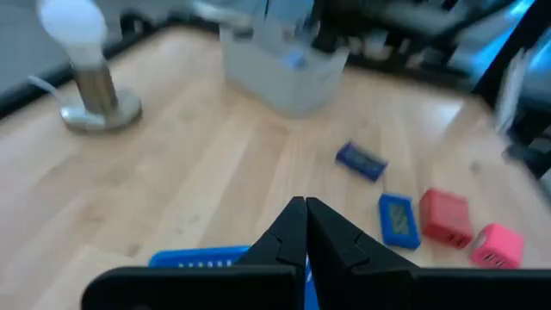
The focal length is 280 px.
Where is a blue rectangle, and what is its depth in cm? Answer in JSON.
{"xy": [400, 233], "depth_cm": 29.5}
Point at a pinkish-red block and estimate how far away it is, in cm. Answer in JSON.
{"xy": [500, 244], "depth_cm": 27.9}
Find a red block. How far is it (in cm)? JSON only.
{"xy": [446, 225], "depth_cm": 29.5}
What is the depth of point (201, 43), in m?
0.617
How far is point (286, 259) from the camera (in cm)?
6.0
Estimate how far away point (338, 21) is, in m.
0.580
